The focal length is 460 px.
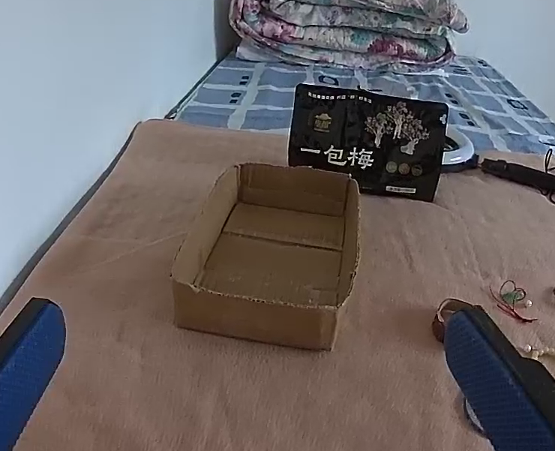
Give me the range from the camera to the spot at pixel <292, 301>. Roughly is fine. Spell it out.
four hundred eighty-seven millimetres

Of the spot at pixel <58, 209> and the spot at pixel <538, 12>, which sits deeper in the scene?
the spot at pixel <538, 12>

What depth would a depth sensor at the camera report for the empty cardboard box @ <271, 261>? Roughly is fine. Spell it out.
five hundred forty-eight millimetres

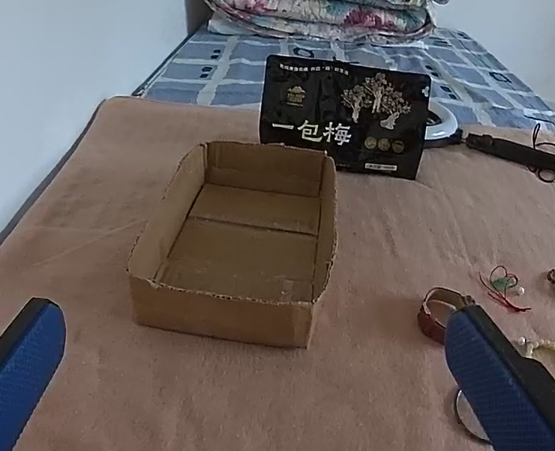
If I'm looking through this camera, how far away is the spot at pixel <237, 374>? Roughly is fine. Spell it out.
three hundred eighty millimetres

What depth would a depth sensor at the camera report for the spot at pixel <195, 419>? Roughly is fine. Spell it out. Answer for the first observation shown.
three hundred seventy millimetres

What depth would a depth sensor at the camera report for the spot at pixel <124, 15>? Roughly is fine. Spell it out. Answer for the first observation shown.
six hundred ninety-one millimetres

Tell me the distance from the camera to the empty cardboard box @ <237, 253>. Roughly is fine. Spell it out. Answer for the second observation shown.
four hundred ninety-six millimetres

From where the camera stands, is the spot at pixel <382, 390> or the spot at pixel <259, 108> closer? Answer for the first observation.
the spot at pixel <382, 390>

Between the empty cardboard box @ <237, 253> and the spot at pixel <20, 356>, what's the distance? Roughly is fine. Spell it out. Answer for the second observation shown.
four hundred six millimetres

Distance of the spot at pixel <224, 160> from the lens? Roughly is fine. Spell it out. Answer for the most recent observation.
five hundred eighty-five millimetres

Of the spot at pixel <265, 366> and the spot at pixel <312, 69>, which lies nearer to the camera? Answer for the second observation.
the spot at pixel <265, 366>

